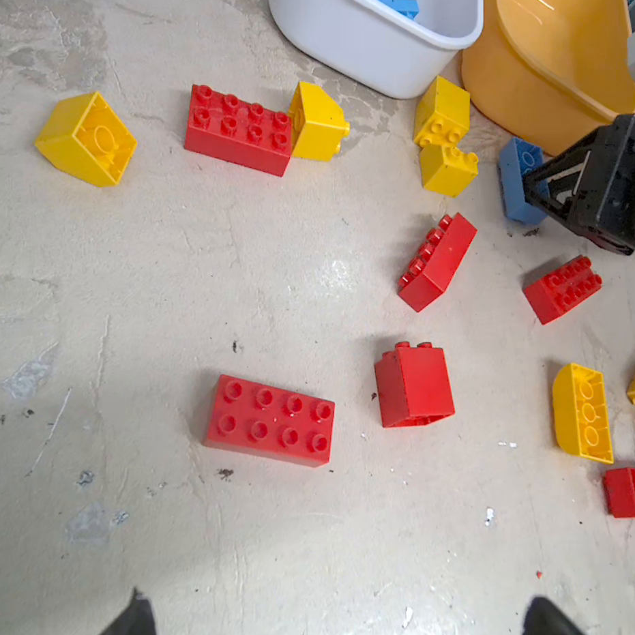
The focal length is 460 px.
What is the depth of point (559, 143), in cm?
41.8
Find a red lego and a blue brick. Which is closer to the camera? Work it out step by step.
Red lego: at (239, 132), depth: about 28.3 cm
Blue brick: at (522, 155), depth: about 38.7 cm
Depths: 28.3 < 38.7
Closer: red lego
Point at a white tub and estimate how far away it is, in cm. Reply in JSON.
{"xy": [389, 50], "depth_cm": 32.8}
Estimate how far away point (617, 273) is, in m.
0.43
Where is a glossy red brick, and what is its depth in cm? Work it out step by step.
Pixel: (426, 279)
Edge pixels: (410, 305), (464, 218)
Apparent size = sqrt((464 - 410)^2 + (305 - 218)^2) = 102 px
Real size: about 7.0 cm
Distance from the camera = focal length * real size / apparent size = 460 * 7.0 / 102 = 31.6 cm
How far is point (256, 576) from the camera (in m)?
0.23
